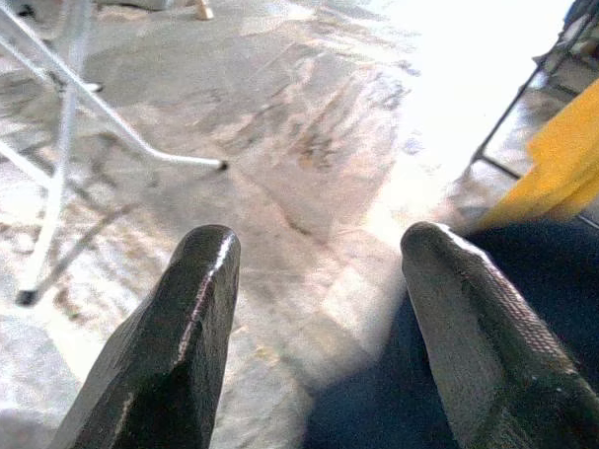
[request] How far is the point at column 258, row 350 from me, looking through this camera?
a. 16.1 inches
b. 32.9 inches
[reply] b
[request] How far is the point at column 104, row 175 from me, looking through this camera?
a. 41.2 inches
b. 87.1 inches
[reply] a
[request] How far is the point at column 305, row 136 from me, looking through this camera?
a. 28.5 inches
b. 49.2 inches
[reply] b
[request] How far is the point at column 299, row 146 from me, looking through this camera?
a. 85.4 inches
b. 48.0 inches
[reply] b
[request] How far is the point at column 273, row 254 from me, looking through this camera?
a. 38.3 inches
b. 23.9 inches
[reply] a
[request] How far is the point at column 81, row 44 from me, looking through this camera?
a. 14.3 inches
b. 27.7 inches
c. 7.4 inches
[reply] b
